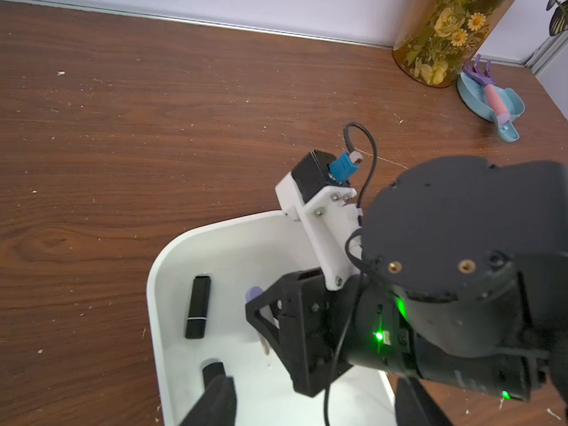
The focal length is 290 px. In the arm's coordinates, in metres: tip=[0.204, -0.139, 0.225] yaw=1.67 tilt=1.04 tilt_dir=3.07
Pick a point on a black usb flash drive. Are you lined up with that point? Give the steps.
Black usb flash drive: pixel (199, 307)
Spot straight below the gripper: (256, 392)
Error right in the image ≈ -0.063 m
Error up in the image ≈ 0.067 m
Image right, in the arm's axes = (cos(yaw), sin(yaw)) = (cos(1.67), sin(1.67)) = (-0.099, 0.995)
Image up, in the arm's axes = (-sin(yaw), cos(yaw)) = (-0.995, -0.099)
Move = error right × image right + error up × image up = -0.063 × (-0.099, 0.995) + 0.067 × (-0.995, -0.099) = (-0.060, -0.069) m
New position = tip + move = (0.204, -0.139) + (-0.060, -0.069) = (0.144, -0.208) m
Length of the move = √((-0.060)² + (-0.069)²) = 0.091 m
Lined up (within 0.02 m)? 0.091 ≥ 0.02, so no
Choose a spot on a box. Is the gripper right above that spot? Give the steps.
Box: pixel (152, 286)
Spot straight below the gripper: (256, 392)
Error right in the image ≈ -0.093 m
Error up in the image ≈ 0.065 m
Image right, in the arm's axes = (cos(yaw), sin(yaw)) = (cos(1.67), sin(1.67)) = (-0.099, 0.995)
Image up, in the arm's axes = (-sin(yaw), cos(yaw)) = (-0.995, -0.099)
Move = error right × image right + error up × image up = -0.093 × (-0.099, 0.995) + 0.065 × (-0.995, -0.099) = (-0.055, -0.099) m
New position = tip + move = (0.204, -0.139) + (-0.055, -0.099) = (0.149, -0.238) m
Length of the move = √((-0.055)² + (-0.099)²) = 0.113 m
Lined up (within 0.02 m)? 0.113 ≥ 0.02, so no
